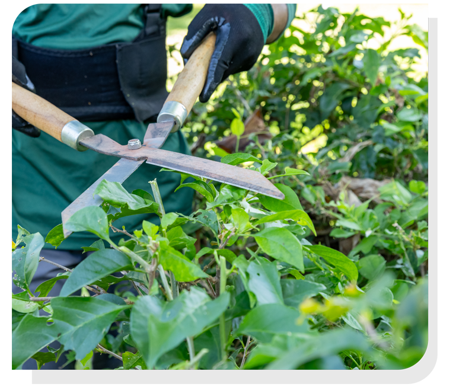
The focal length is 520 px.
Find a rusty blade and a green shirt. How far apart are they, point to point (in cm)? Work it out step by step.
Rusty blade: pixel (187, 165), depth ≈ 59.8 cm
Green shirt: pixel (80, 169), depth ≈ 97.9 cm
Gap across the image ≈ 22.9 cm
Depth gap = 97.9 - 59.8 = 38.1 cm
Straight-line distance = √(gap across the image² + depth gap²) = √(22.9² + 38.1²) = 44.5 cm
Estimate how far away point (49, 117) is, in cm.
74.9
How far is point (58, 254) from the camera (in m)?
0.973
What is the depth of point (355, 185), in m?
1.044
